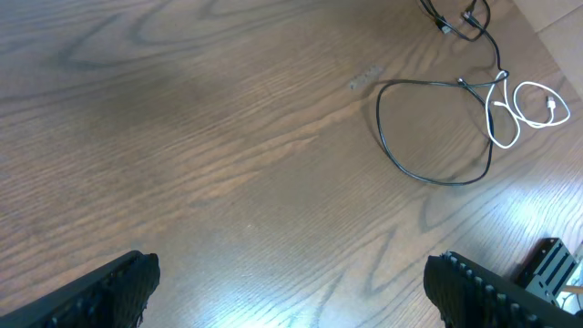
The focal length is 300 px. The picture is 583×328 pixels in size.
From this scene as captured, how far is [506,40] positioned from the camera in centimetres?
65.3

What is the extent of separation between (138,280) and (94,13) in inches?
17.28

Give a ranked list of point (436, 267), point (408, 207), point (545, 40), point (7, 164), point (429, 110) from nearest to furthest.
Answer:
1. point (436, 267)
2. point (7, 164)
3. point (408, 207)
4. point (429, 110)
5. point (545, 40)

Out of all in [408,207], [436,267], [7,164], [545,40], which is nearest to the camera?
[436,267]

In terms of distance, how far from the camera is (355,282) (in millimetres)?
415

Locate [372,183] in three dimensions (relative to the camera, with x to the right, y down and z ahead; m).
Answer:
(0.121, 0.030, 0.460)

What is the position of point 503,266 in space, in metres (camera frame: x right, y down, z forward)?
(0.359, 0.176, 0.503)

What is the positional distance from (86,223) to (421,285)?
1.506ft

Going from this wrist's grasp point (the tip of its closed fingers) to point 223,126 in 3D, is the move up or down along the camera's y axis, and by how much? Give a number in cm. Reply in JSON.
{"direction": "up", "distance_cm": 8.6}

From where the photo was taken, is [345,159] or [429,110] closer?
[345,159]

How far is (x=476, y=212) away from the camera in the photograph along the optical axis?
1.679 ft

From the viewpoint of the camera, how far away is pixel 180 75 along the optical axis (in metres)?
0.407

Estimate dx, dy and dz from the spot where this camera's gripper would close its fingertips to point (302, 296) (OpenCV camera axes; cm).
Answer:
(1.3, 14.0, 29.3)

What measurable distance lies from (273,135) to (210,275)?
204 mm

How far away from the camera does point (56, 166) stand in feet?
1.104

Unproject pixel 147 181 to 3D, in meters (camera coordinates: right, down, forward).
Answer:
(-0.181, 0.022, 0.363)

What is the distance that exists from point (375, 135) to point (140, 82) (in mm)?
354

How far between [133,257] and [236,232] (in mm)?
299

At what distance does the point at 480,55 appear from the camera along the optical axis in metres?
0.614

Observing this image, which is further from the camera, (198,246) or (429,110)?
(429,110)

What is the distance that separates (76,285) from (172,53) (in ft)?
1.328

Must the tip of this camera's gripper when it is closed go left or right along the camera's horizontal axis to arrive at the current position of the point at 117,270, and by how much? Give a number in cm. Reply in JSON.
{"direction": "left", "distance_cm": 4.7}

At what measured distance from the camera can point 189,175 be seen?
380 millimetres

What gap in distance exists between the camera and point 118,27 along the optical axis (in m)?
0.395

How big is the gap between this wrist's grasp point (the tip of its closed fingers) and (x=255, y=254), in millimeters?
303

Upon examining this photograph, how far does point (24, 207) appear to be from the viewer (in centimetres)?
31.9
